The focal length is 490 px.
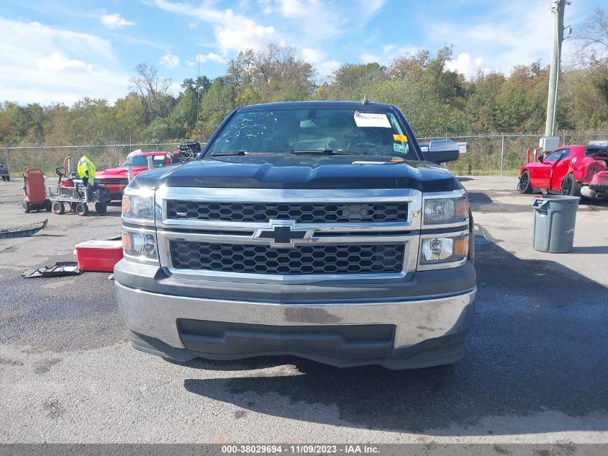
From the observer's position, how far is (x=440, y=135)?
3005cm

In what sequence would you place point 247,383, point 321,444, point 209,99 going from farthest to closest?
point 209,99 > point 247,383 > point 321,444

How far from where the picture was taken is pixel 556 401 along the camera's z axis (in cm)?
300

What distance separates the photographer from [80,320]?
4.60m

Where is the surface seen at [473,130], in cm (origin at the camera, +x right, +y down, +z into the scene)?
(1518, -878, 4359)

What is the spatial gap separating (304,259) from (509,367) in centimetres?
189

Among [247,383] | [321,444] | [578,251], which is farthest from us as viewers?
[578,251]

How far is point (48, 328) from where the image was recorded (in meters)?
4.39

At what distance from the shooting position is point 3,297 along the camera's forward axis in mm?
5402

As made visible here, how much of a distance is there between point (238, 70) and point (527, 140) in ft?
148

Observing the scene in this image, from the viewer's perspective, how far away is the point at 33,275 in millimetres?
6180

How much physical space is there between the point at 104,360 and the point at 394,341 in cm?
231

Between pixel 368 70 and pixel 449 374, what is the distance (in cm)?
5956

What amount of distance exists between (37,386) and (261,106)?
298 centimetres

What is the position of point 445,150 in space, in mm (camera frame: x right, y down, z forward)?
(1247, -677, 4273)

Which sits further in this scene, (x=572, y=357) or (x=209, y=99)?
(x=209, y=99)

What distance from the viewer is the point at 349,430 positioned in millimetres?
2711

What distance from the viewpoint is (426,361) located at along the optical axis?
273 centimetres

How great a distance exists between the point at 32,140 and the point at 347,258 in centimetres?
6339

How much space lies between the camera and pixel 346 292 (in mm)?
2543

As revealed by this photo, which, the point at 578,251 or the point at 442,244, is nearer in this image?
the point at 442,244

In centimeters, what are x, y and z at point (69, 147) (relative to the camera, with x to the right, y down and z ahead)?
(-1554, -534, 3219)
